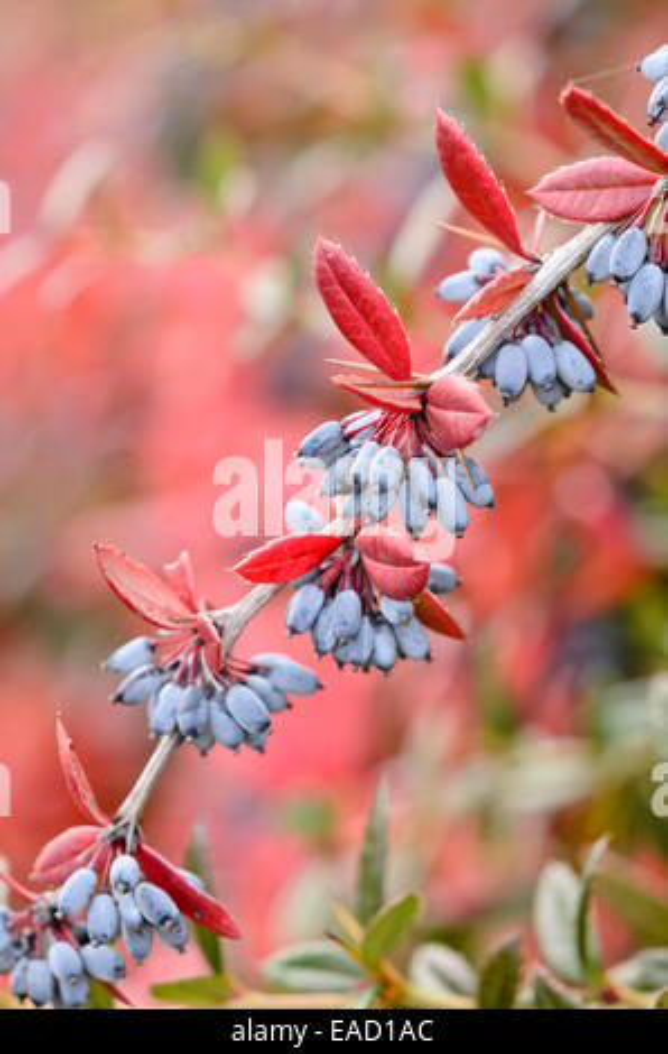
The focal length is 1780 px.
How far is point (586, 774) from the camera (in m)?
0.48
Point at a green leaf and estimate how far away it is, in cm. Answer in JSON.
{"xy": [205, 873], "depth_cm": 35.0}
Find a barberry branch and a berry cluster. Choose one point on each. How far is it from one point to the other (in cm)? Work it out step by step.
Barberry branch: pixel (453, 366), depth ≈ 28.5 cm
Berry cluster: pixel (200, 678), depth ≈ 29.5 cm
Offset across the image ≈ 6.5 cm
Depth offset = 29.5 - 28.5 = 1.0 cm
Distance = √(offset across the image² + depth offset²) = √(6.5² + 1.0²) = 6.6 cm
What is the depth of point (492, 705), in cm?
51.1
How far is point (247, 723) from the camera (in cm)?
29.0
